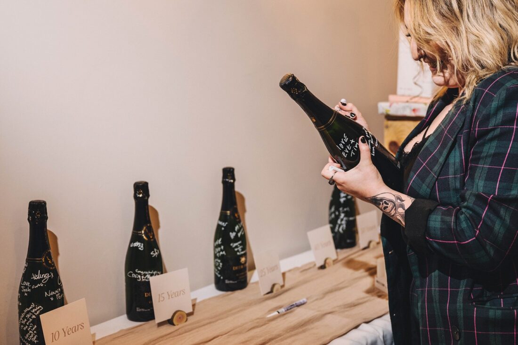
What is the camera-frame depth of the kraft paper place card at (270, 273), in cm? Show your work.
Edges: (265, 251), (272, 292)
Real size across the line of sight ≈ 11.6 cm
Apparent size = √((272 − 265)² + (292 − 251)²) = 42 px
Focal length ≈ 460 px
Depth = focal length × real size / apparent size = 460 × 11.6 / 42 = 127.0 cm
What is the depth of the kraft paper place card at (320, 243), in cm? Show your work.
Edges: (317, 228), (328, 266)
Real size across the line of sight ≈ 12.8 cm
Apparent size = √((328 − 317)² + (266 − 228)²) = 40 px
Depth = focal length × real size / apparent size = 460 × 12.8 / 40 = 147.2 cm
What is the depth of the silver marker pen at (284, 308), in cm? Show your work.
Edges: (266, 317), (307, 300)
Real size across the line of sight ≈ 11.4 cm
Apparent size = √((307 − 266)² + (317 − 300)²) = 44 px
Depth = focal length × real size / apparent size = 460 × 11.4 / 44 = 119.2 cm
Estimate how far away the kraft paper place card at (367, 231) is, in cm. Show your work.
Edges: (365, 212), (368, 247)
Real size across the line of sight ≈ 12.3 cm
Apparent size = √((368 − 365)² + (247 − 212)²) = 35 px
Depth = focal length × real size / apparent size = 460 × 12.3 / 35 = 161.7 cm
